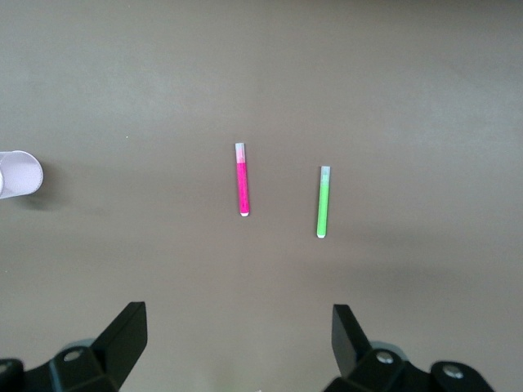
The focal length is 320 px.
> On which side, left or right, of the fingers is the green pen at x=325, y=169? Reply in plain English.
Horizontally, the green pen at x=325, y=169 is offset from the gripper to the right.
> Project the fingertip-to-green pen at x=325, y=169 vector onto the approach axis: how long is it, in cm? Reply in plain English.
The approach depth from the fingertips to the green pen at x=325, y=169 is about 41.0 centimetres.
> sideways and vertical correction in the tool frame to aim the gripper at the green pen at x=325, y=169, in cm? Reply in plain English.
To line the gripper up with the green pen at x=325, y=169 in its own frame, it should move 12.5 centimetres to the right and 6.2 centimetres up.
